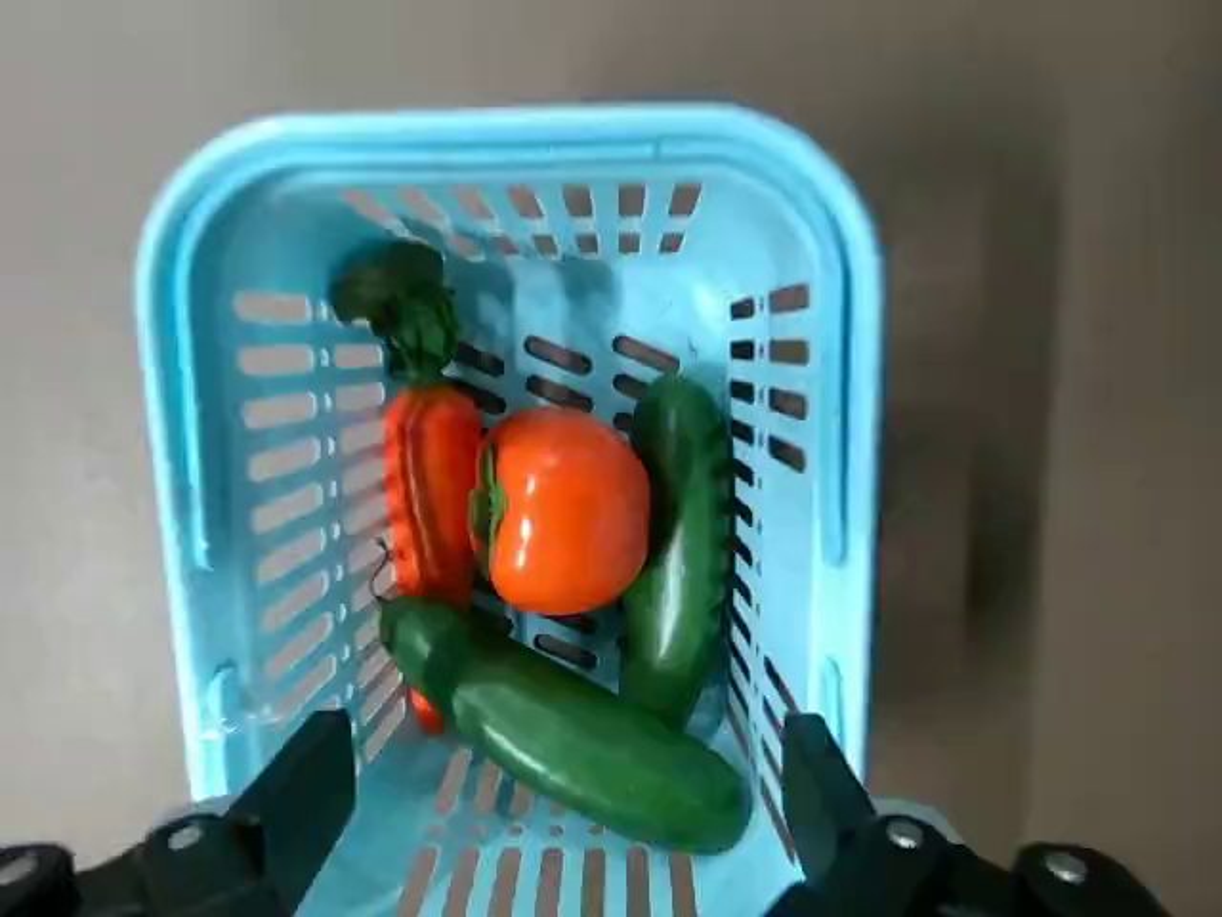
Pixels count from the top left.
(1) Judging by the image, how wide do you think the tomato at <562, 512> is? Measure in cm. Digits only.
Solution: 7.5
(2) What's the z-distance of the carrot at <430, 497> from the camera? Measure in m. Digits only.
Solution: 0.316
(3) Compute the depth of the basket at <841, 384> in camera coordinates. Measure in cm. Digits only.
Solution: 19.7
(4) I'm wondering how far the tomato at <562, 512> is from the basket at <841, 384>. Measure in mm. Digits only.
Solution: 117
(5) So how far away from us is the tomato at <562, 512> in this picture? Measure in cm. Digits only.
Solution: 27.3
